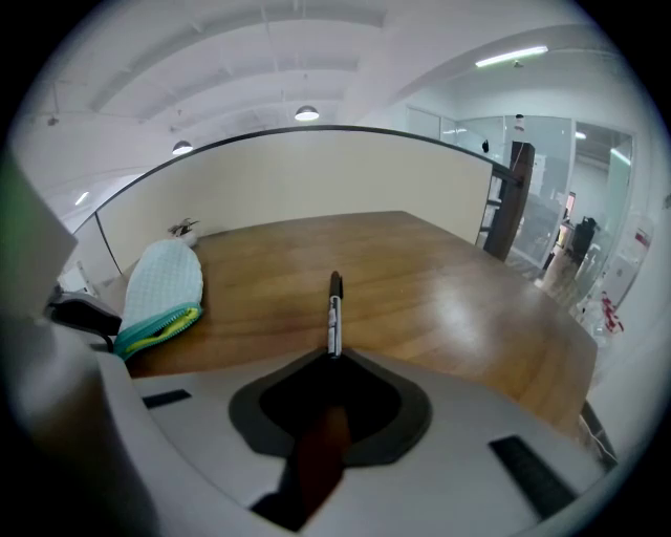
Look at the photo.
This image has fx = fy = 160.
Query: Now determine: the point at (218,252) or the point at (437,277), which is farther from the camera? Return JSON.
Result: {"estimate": "point at (218,252)"}
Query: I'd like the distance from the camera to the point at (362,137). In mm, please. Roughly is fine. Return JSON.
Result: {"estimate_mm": 386}
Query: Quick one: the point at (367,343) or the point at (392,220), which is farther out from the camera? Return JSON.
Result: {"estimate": "point at (392,220)"}
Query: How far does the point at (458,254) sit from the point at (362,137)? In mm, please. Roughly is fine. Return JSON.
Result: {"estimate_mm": 416}
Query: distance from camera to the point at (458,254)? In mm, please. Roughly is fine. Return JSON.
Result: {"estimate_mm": 247}
